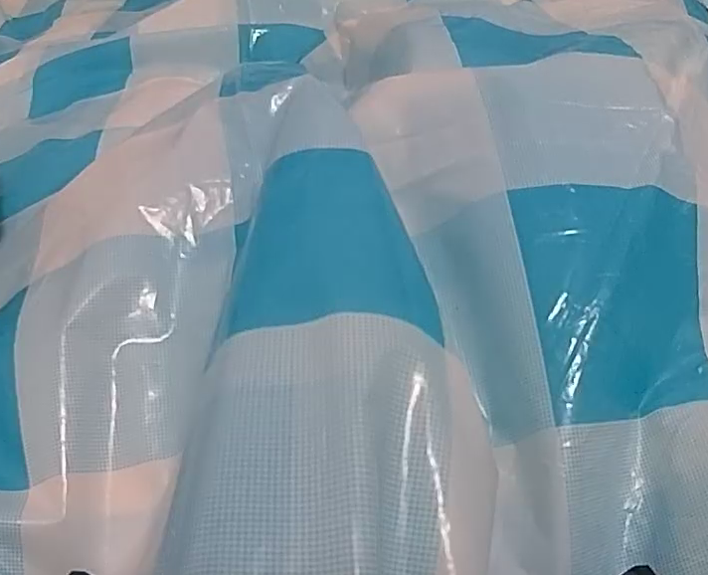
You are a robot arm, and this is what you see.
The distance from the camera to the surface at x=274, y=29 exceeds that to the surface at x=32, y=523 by 20.9 cm.
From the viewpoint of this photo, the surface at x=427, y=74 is 16.7 cm away.
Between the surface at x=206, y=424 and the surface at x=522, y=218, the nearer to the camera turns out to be the surface at x=206, y=424.
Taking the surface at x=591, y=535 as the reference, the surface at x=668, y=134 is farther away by 5.5 cm.
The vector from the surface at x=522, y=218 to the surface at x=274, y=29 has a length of 23.2 cm.
